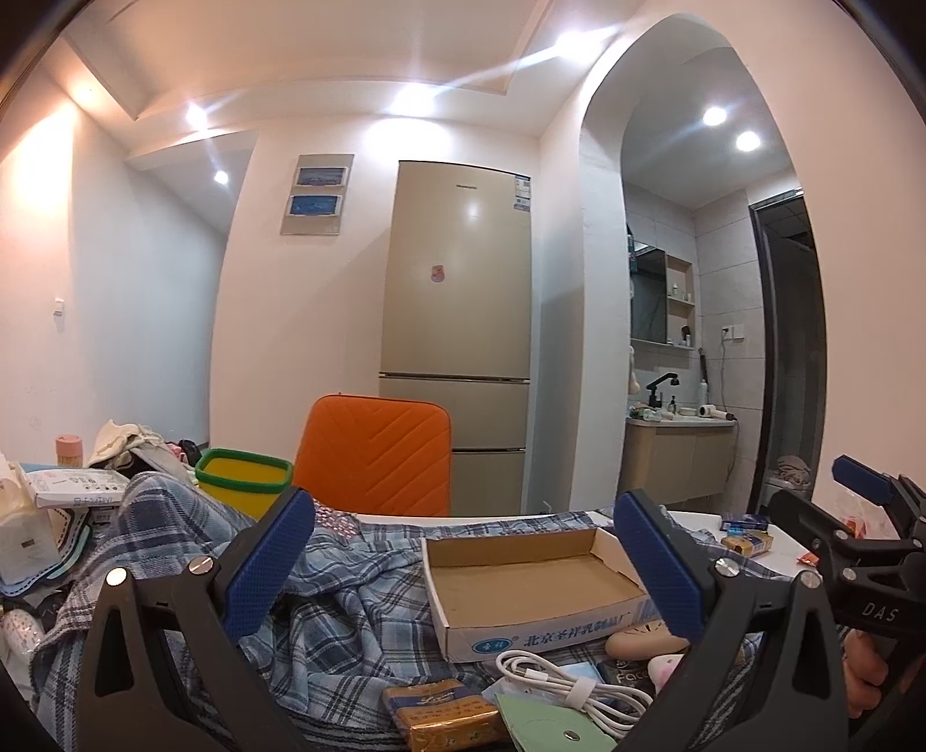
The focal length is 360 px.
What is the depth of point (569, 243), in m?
1.485
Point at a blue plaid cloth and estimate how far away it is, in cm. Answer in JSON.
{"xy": [348, 630], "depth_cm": 24.8}
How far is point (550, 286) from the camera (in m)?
1.698
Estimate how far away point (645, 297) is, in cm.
186.5
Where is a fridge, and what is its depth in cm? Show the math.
Pixel: (458, 267)
Edges: (382, 335), (529, 344)
Size in pixels = sqrt((529 - 382)**2 + (344 - 335)**2) = 147 px
Actual size ~ 51.0 cm
Distance from the camera = focal length * actual size / size in pixels = 360 * 51.0 / 147 = 124.9 cm
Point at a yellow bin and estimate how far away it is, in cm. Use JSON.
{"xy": [258, 486], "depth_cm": 37.9}
